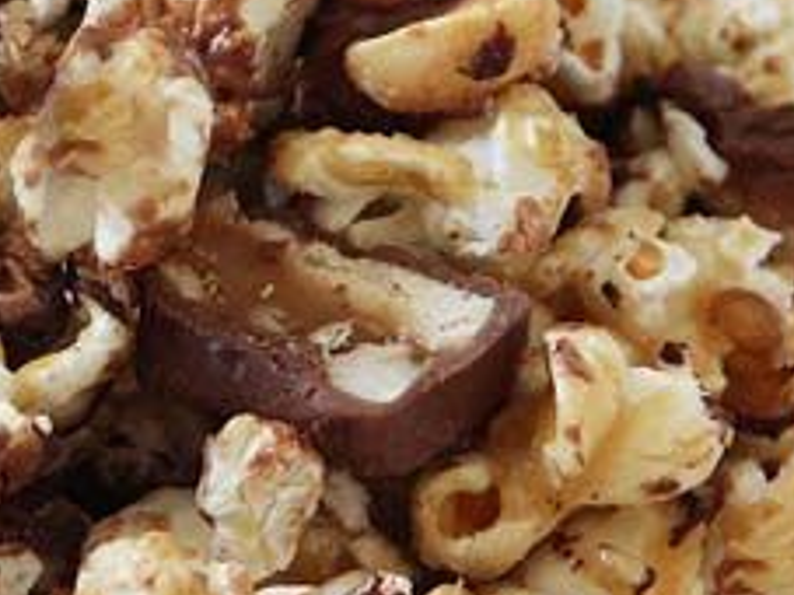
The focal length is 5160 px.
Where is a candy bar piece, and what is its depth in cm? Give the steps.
Location: (330, 341)
Edges: (148, 299), (512, 383)
Size in the image = √((512 - 148)² + (383 - 299)²) = 374 px
Actual size ≈ 3.0 cm
Distance from the camera = focal length × actual size / size in the image = 5160 × 3.0 / 374 = 41.4 cm
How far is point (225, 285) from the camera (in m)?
0.424
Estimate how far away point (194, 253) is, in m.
0.426
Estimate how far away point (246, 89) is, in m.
0.425
